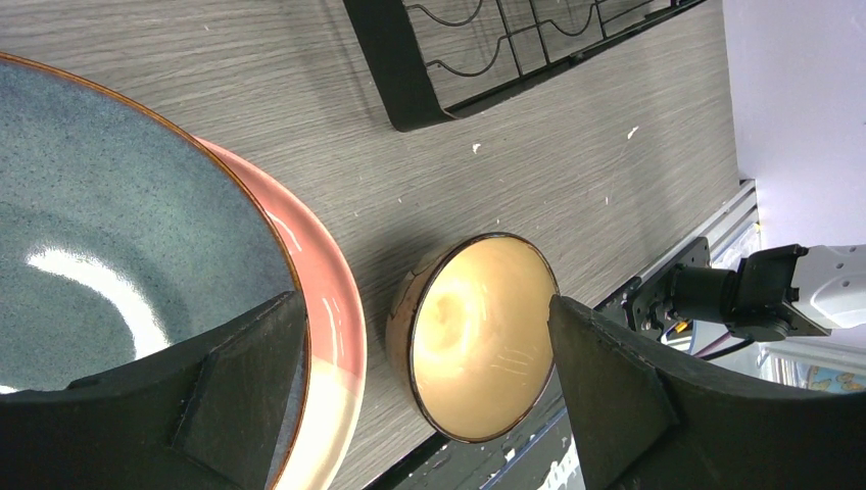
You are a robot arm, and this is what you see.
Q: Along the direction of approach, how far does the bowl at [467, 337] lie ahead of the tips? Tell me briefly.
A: 7.1 centimeters or so.
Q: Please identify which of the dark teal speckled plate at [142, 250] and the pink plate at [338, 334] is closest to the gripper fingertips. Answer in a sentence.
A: My pick is the pink plate.
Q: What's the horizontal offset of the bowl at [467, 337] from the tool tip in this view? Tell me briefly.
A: 2.8 centimeters right, more or less.
